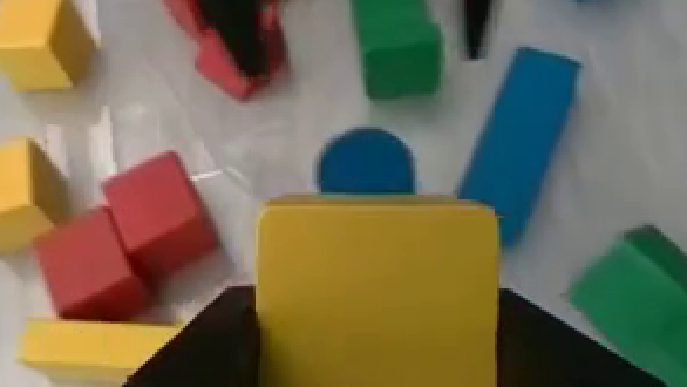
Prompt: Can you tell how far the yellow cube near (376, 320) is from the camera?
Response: 96 mm.

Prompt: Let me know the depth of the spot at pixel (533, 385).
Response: The spot at pixel (533, 385) sits about 82 mm away.

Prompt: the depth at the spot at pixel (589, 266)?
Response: About 267 mm.

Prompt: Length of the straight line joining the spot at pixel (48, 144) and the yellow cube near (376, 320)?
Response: My estimate is 253 mm.

